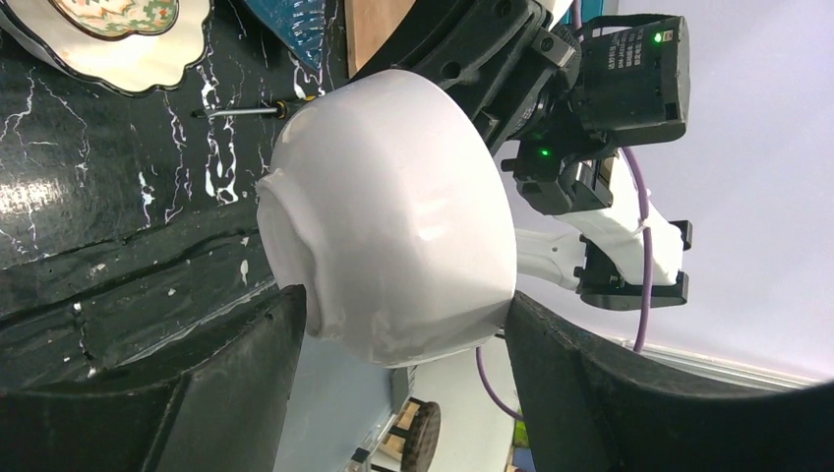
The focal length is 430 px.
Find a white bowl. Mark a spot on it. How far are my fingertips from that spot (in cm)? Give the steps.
Where the fingertips would meet: at (402, 290), depth ≈ 14.9 cm
White bowl: at (387, 220), depth ≈ 11.2 cm
Forward = object depth - fingertip depth = 11.2 - 14.9 = -3.7 cm
Right of the fingertips ≈ -0.4 cm
Down from the fingertips ≈ -2.3 cm
Straight-line distance = sqrt(forward^2 + right^2 + down^2) = sqrt((-3.7)^2 + (-0.4)^2 + (-2.3)^2) = 4.4 cm
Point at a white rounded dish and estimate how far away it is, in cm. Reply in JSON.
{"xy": [140, 63], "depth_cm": 26.9}
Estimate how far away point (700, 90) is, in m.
0.658
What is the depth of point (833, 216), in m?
0.642
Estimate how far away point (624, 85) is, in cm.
22.8
